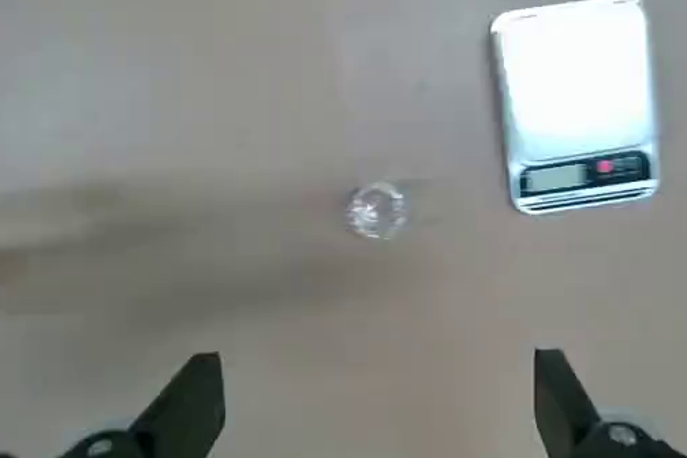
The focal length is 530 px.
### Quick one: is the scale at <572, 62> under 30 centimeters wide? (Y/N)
Y.

